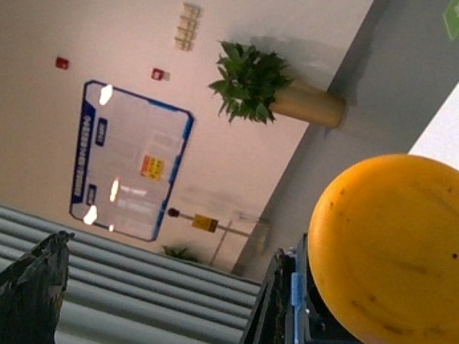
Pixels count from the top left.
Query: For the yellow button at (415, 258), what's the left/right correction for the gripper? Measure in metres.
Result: right by 0.02 metres
